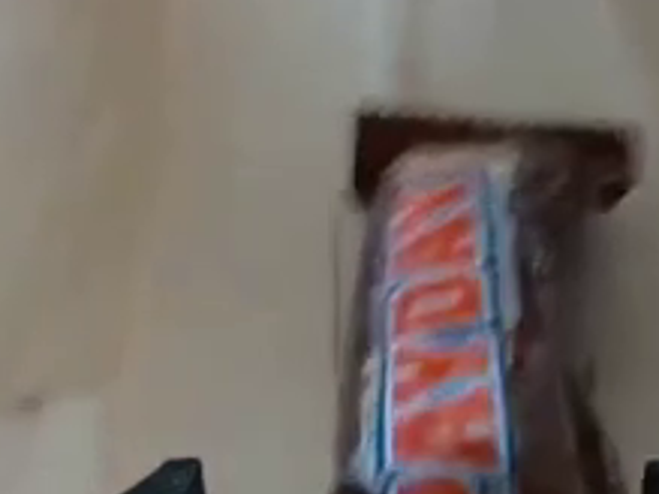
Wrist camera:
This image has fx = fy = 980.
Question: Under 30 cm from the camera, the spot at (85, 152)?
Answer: yes

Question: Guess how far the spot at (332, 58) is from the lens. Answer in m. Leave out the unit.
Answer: 0.189

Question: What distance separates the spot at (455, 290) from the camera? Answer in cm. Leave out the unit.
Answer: 11.6

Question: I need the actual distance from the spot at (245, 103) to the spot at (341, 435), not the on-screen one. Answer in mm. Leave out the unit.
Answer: 75

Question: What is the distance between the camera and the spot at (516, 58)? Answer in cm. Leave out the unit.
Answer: 18.1

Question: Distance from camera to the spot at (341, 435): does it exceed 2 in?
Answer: yes

